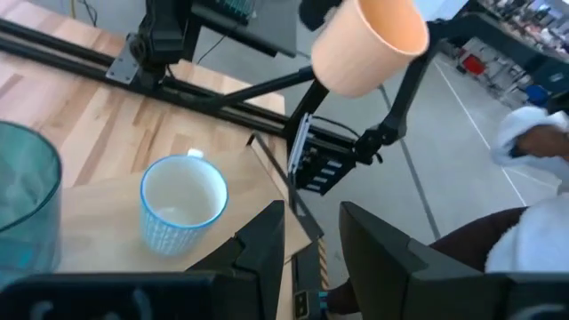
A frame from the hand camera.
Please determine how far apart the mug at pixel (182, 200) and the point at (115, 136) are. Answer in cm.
31.8 cm.
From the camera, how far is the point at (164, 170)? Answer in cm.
29.8 cm.
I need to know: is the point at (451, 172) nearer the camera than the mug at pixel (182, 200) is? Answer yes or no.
No.
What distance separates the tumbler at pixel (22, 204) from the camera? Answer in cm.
23.1 cm.
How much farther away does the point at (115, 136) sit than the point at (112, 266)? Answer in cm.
25.5 cm.
